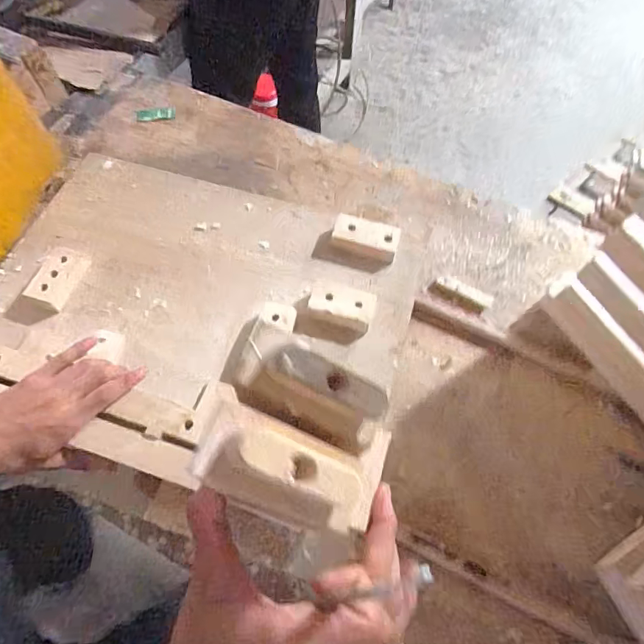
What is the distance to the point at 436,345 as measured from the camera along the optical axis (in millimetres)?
563

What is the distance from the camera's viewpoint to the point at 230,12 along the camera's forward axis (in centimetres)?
106.3

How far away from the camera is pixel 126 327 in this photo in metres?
0.538

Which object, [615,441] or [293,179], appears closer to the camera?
[615,441]

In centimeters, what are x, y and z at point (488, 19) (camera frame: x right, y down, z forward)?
(84.8, -154.4, 226.2)

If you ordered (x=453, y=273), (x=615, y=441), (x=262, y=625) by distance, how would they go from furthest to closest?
(x=453, y=273)
(x=615, y=441)
(x=262, y=625)

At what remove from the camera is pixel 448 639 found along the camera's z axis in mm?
432

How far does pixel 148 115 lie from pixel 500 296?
2.049 ft

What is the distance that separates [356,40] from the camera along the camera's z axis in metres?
1.992

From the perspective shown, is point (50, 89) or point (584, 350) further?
point (50, 89)

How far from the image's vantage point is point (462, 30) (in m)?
2.233

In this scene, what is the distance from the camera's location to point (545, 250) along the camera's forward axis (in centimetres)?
62.3

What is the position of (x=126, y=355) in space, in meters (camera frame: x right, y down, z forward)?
(-0.222, 0.038, 0.518)

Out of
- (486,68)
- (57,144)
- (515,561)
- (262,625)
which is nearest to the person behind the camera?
(262,625)

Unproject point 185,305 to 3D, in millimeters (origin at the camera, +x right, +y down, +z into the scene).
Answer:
(-166, -21, 553)

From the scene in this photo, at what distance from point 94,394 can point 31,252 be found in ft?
0.916

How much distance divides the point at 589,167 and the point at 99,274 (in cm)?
171.9

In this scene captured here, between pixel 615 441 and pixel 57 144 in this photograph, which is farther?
pixel 57 144

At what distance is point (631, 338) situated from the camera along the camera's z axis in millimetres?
521

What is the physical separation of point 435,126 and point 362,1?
1.925 feet

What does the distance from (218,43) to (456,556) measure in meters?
1.229

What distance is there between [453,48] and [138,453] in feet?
7.983

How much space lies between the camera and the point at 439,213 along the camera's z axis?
661mm
